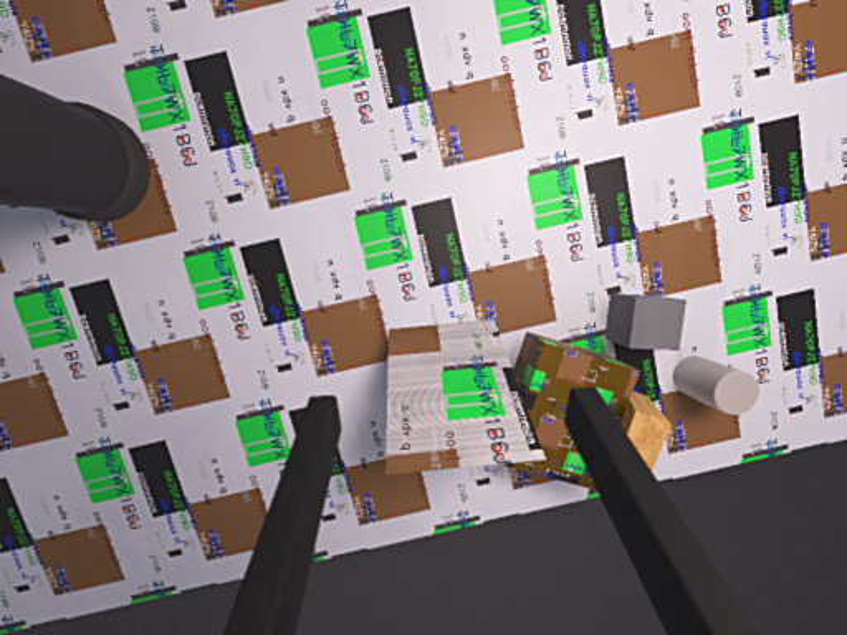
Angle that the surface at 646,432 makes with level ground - 24°
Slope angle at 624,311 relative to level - 90°
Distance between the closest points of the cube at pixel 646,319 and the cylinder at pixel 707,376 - 3.6 cm
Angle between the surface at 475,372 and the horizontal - 64°
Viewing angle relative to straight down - 8°
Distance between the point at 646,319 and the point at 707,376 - 7.5 cm
